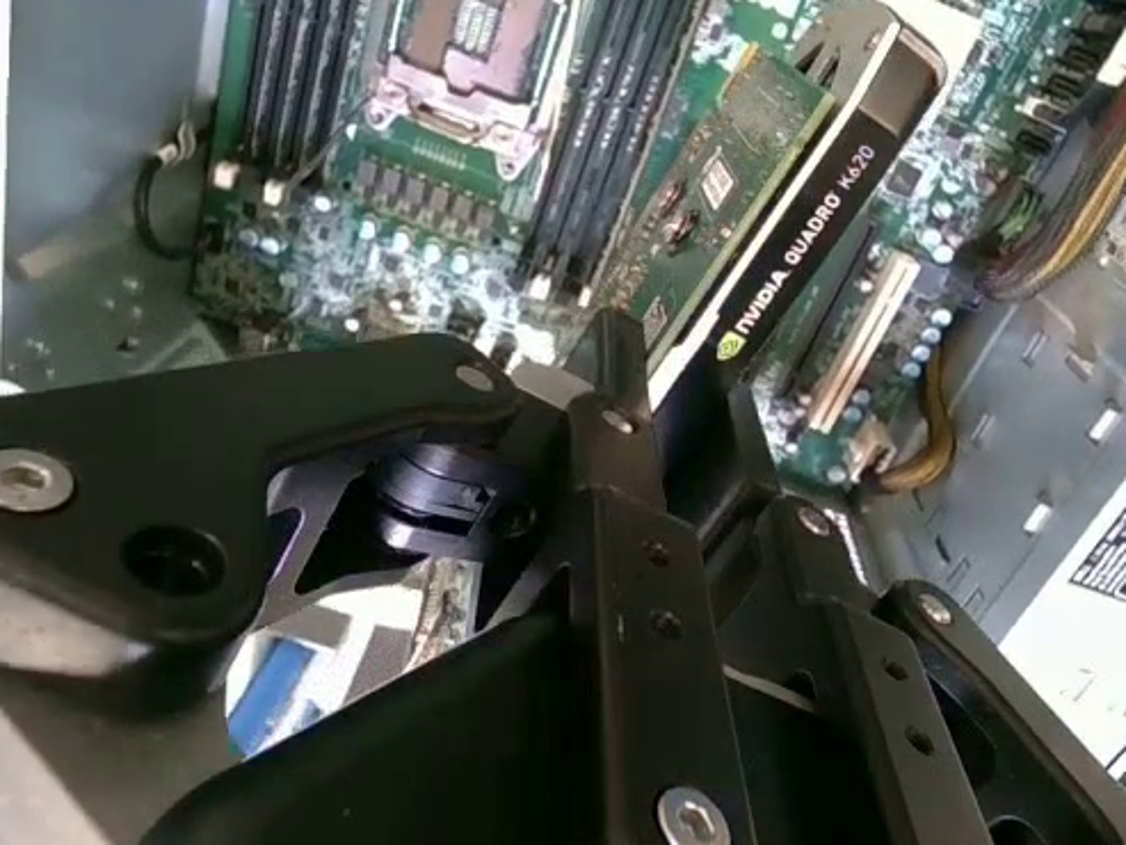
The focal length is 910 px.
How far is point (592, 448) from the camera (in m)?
0.11
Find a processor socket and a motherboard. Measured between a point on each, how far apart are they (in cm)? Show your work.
Processor socket: pixel (480, 7), depth ~ 34.2 cm
Motherboard: pixel (476, 65), depth ~ 35.2 cm
Difference in the image plane ~ 1.8 cm
Depth difference = 35.2 - 34.2 = 1.0 cm
Distance = sqrt(difference in the image plane**2 + depth difference**2) = sqrt(1.8**2 + 1.0**2) = 2.1 cm
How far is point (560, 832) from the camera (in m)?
0.07
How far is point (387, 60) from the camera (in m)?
0.35
